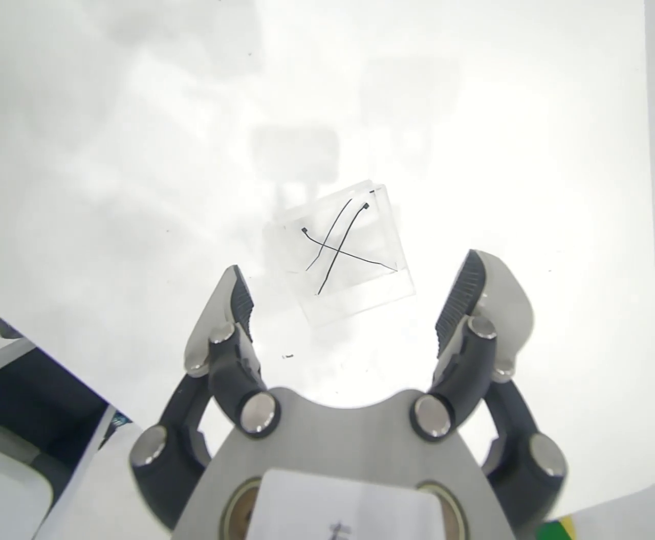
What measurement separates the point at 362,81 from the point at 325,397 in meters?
0.318

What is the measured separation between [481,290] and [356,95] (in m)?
0.167

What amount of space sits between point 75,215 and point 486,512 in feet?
0.989

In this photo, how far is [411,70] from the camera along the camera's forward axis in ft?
0.556

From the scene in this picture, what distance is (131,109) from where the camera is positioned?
0.167 metres

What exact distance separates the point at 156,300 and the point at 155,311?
1.2 cm

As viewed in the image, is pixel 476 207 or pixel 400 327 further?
pixel 400 327

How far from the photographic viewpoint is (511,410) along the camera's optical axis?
6.6 centimetres

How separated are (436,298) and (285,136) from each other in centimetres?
20.5

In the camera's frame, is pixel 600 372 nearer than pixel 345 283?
No

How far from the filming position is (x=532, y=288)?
236mm

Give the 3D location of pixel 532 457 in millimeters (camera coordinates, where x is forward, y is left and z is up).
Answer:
(55, -45, -49)

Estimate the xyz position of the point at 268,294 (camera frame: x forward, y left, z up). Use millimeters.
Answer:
(223, 77, -41)

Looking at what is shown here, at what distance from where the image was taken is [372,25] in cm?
16.0

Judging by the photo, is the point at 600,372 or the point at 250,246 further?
the point at 600,372

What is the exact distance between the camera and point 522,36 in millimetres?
165

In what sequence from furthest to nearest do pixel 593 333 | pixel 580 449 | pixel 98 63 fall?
pixel 580 449 → pixel 593 333 → pixel 98 63

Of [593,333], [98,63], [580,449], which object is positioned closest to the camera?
[98,63]

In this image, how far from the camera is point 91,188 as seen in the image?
0.183 metres

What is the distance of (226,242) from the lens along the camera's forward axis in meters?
0.204

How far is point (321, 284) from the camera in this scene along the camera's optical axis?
22.2 centimetres

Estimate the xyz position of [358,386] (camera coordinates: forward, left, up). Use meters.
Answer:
(0.267, -0.014, -0.157)

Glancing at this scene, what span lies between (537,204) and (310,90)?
217 mm
